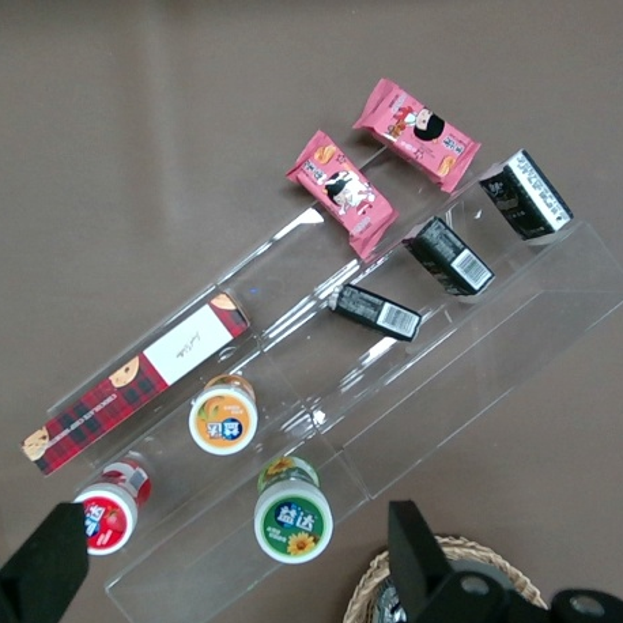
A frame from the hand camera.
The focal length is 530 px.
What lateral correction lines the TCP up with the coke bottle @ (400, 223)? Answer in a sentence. I can't find the coke bottle in this picture.
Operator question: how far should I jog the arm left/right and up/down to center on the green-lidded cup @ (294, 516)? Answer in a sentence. Correction is 2.2 centimetres to the right and 10.4 centimetres down.
